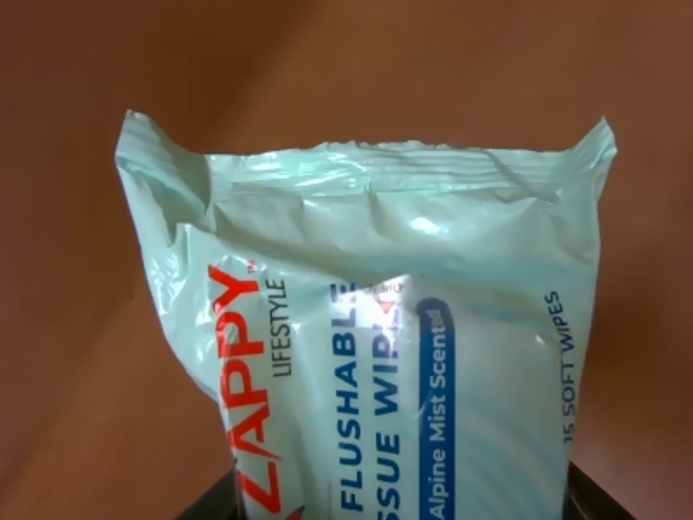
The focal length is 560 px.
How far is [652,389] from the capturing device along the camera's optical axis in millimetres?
255

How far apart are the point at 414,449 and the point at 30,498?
42.3 centimetres

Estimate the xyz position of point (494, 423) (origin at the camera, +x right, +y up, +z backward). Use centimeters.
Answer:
(1.7, -1.9, -6.3)

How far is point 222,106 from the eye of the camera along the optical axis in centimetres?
36.9

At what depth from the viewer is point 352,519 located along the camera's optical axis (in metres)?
0.064

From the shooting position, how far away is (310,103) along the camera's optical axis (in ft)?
1.160

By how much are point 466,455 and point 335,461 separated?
0.015 m

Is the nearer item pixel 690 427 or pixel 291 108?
pixel 690 427

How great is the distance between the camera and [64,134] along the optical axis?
346 millimetres

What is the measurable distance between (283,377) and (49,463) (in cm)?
39.7

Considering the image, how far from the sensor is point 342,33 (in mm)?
352

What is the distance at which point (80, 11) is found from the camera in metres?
0.344

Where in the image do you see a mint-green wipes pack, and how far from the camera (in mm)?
[375, 383], 64 mm

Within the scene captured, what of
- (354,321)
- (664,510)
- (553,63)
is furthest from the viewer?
(553,63)

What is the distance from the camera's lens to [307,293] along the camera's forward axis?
0.225 ft

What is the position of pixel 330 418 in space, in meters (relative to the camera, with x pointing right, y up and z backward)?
(-0.002, -0.018, -0.065)

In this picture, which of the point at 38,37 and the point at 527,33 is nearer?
the point at 527,33

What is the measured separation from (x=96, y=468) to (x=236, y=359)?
0.365m
